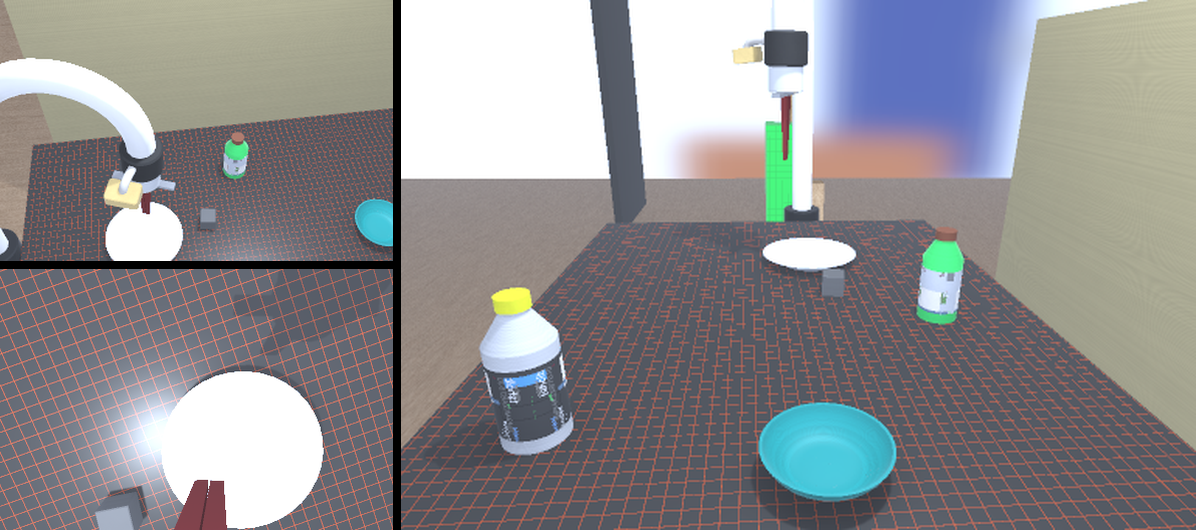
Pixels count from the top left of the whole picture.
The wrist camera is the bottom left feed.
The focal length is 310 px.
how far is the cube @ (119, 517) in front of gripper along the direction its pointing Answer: roughly 155 mm
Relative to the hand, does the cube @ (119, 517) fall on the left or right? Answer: left
